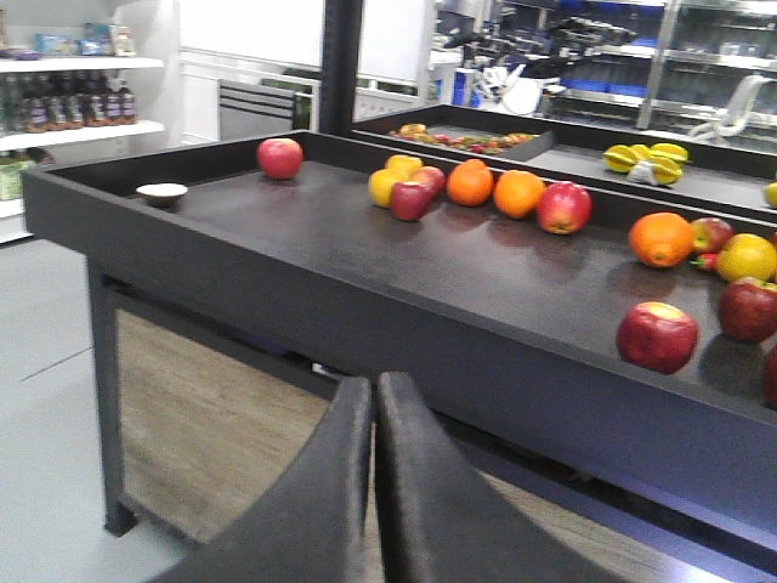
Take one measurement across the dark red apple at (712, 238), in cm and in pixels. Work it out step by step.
Actual size ≈ 6.0 cm
Opposite edges: (711, 218), (714, 252)
Size in pixels = √((714 - 711)² + (252 - 218)²) = 34 px
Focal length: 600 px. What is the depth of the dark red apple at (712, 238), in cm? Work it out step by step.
Depth = focal length × actual size / size in pixels = 600 × 6.0 / 34 = 105.9 cm
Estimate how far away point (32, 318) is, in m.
2.010
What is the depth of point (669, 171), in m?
1.531
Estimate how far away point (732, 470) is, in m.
0.508
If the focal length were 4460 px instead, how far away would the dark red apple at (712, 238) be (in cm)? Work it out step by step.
Depth = focal length × actual size / size in pixels = 4460 × 6.0 / 34 = 787.1 cm
